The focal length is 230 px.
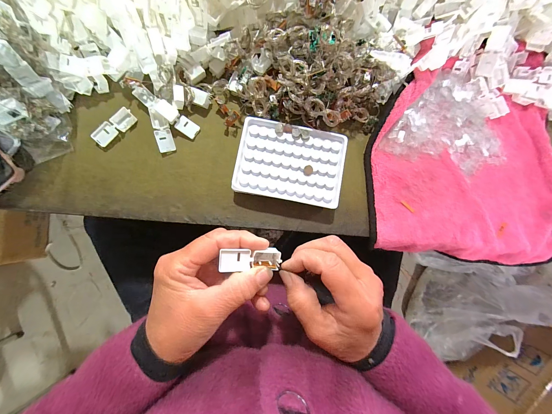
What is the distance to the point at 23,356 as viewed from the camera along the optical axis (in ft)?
3.012

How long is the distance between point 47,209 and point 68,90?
0.149 metres

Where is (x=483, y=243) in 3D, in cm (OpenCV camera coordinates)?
(27.2, 4.7, 30.5)

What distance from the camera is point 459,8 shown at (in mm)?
285

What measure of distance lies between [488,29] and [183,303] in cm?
45.1

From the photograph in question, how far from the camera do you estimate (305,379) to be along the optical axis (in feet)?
0.675

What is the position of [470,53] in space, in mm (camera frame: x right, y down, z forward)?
(258, -202, 307)

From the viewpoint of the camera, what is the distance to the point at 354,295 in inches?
7.26

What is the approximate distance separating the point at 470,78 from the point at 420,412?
0.399m

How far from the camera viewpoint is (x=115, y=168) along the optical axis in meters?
0.294

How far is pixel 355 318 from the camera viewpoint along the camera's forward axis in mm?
184

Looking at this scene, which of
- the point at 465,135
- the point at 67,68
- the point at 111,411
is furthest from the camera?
the point at 465,135

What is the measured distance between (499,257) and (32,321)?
1478 mm

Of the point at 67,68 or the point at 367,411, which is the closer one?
the point at 367,411

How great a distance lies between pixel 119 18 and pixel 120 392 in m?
0.356

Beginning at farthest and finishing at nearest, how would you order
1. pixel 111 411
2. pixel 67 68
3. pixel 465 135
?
1. pixel 465 135
2. pixel 67 68
3. pixel 111 411

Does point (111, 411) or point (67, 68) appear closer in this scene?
point (111, 411)

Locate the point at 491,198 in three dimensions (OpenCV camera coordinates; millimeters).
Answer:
(292, -12, 315)

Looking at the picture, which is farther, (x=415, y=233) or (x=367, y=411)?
(x=415, y=233)

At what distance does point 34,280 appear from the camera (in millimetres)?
934

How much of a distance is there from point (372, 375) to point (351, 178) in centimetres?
21.7

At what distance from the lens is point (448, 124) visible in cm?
31.8

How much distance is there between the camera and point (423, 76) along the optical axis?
29.6cm
